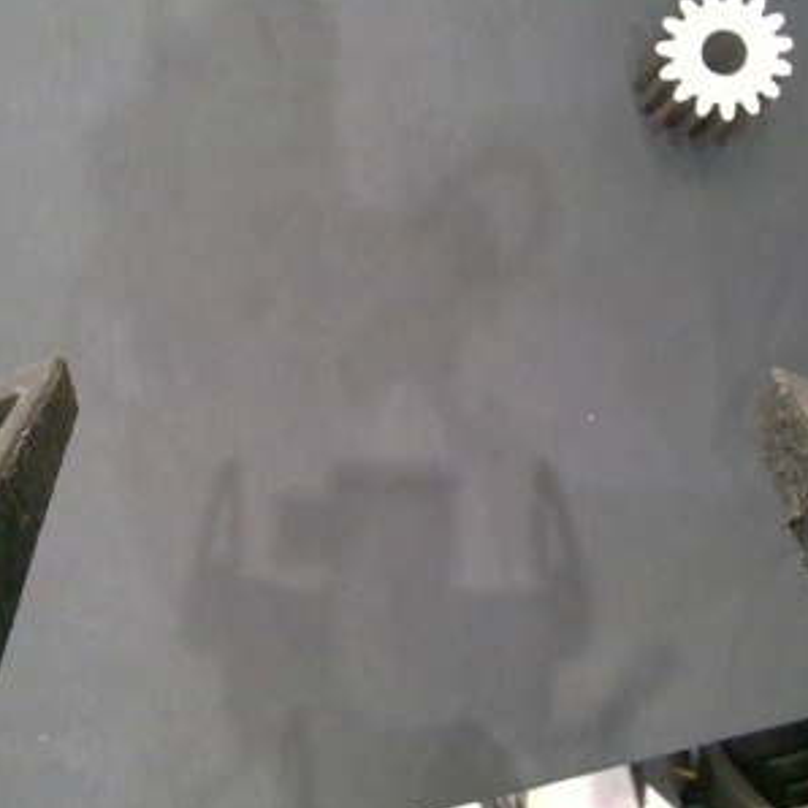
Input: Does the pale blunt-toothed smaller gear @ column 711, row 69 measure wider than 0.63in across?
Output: Yes.
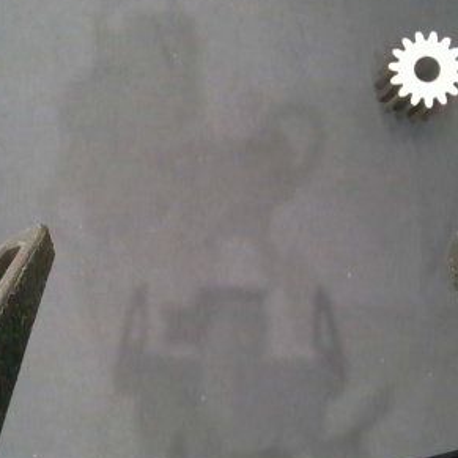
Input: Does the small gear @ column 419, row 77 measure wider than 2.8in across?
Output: No.
